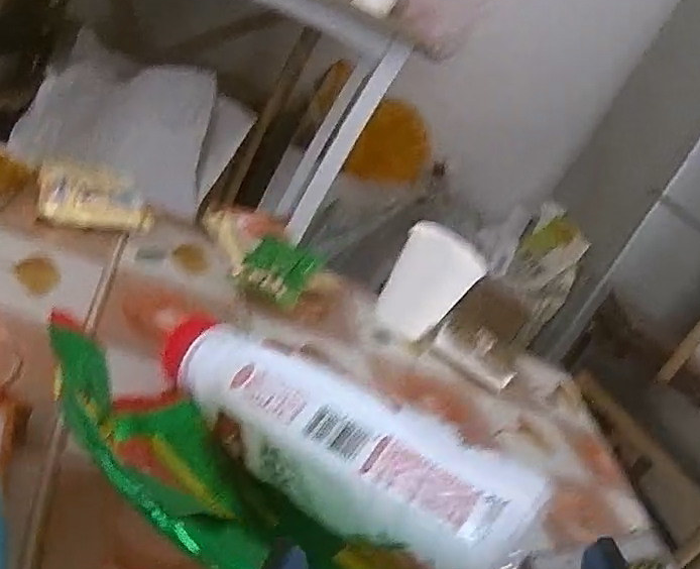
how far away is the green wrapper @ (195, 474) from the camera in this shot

About 25.6 centimetres

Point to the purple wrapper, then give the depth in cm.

Purple wrapper not visible

